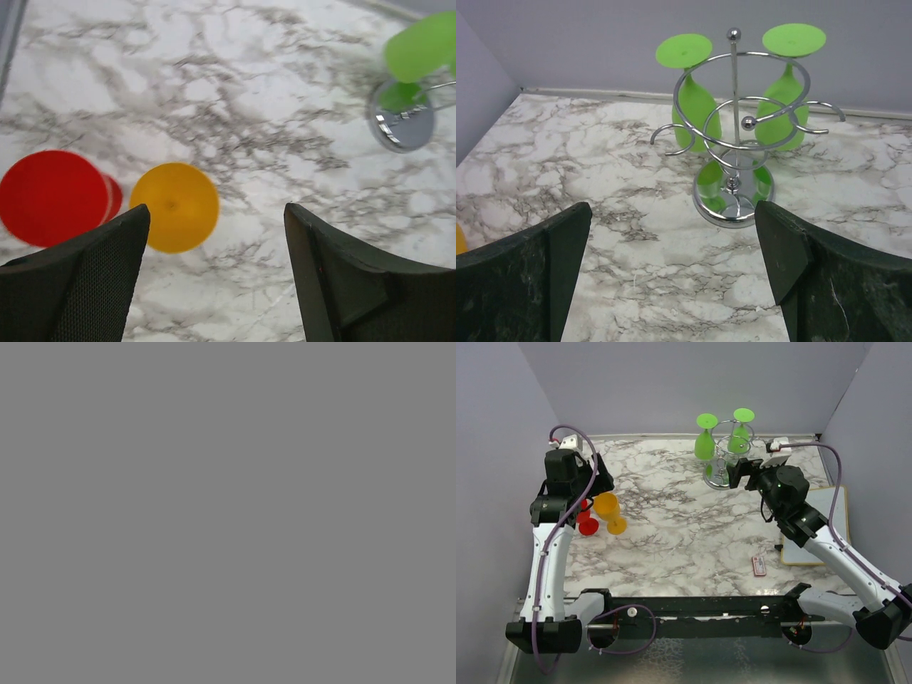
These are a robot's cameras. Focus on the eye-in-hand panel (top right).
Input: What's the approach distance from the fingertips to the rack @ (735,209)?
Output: 6.7 inches
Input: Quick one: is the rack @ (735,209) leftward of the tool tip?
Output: No
